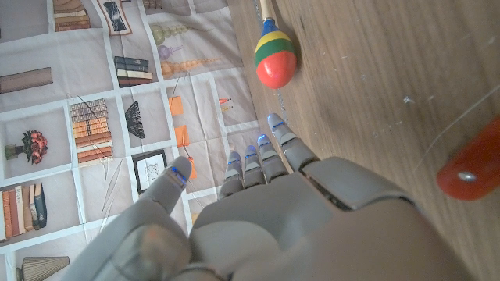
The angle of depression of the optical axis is 8°.
